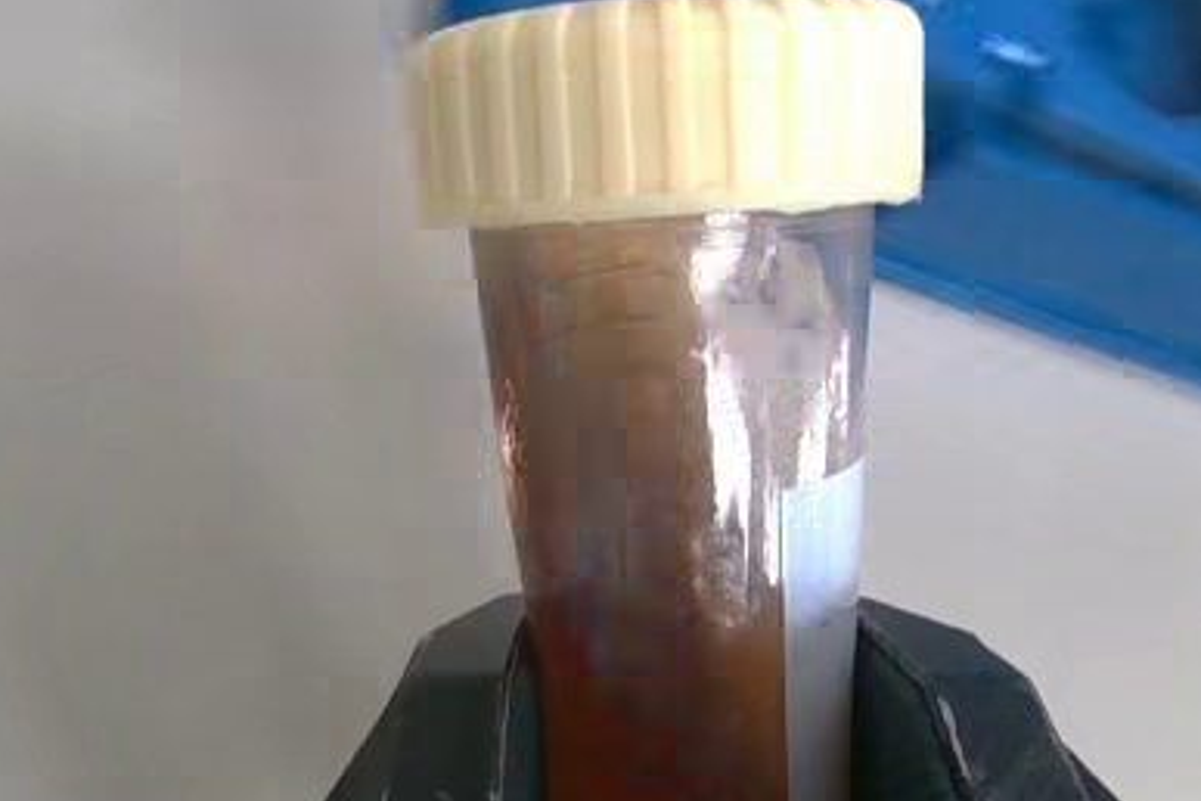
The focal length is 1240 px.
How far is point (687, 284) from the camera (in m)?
0.075
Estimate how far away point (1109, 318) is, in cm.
17.6
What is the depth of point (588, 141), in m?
0.073
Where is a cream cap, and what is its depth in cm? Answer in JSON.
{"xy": [696, 100], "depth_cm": 7.1}
